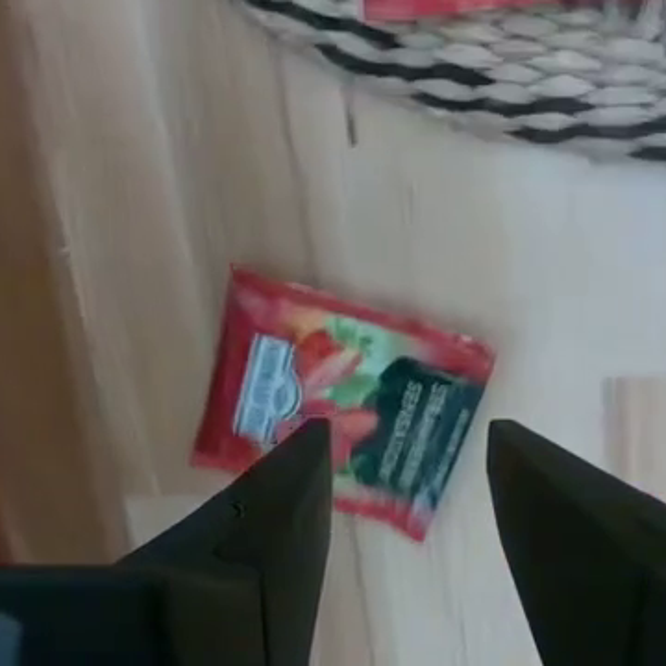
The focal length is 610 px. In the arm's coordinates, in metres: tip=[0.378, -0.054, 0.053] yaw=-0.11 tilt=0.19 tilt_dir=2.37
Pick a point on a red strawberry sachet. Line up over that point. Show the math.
Red strawberry sachet: at (337, 361)
Spot straight below the gripper: (429, 357)
Error right in the image ≈ -0.025 m
Error up in the image ≈ -0.003 m
Image right, in the arm's axes = (cos(yaw), sin(yaw)) = (cos(-0.11), sin(-0.11)) = (0.994, -0.110)
Image up, in the arm's axes = (-sin(yaw), cos(yaw)) = (0.110, 0.994)
Move = error right * image right + error up * image up = -0.025 * (0.994, -0.110) + (-0.003) * (0.110, 0.994) = (-0.025, 0.000) m
Goal = tip + move = (0.378, -0.054) + (-0.025, 0.000) = (0.353, -0.054) m
Distance to move = sqrt((-0.025)^2 + 0.000^2) = 0.025 m
Already lined up (within 0.02 m)? 0.025 >= 0.02, so no
